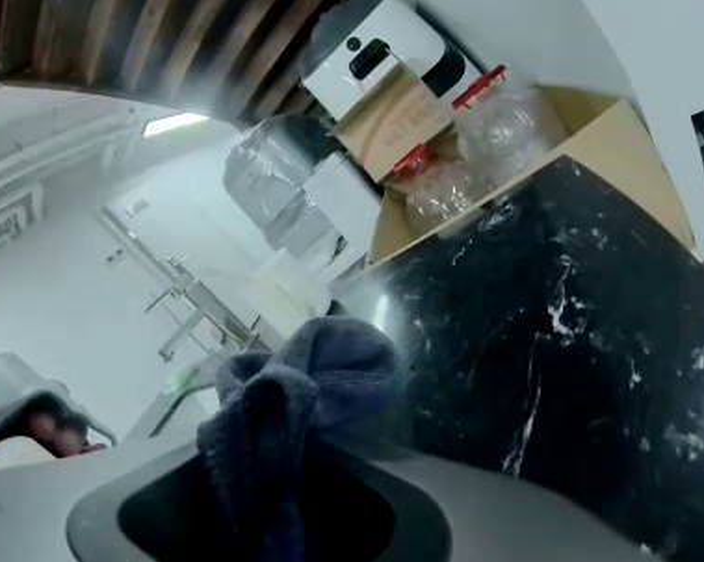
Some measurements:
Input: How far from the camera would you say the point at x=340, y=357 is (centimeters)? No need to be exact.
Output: Roughly 10 centimeters.
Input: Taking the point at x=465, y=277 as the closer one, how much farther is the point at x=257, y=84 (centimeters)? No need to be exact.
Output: Roughly 152 centimeters.
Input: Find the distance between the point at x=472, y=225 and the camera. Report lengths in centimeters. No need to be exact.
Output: Roughly 26 centimeters.
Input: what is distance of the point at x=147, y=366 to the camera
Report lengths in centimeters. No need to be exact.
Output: Roughly 179 centimeters.
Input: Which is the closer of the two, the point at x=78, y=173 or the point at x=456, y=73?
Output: The point at x=456, y=73.
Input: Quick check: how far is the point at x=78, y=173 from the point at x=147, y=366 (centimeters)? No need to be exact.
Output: Roughly 208 centimeters.
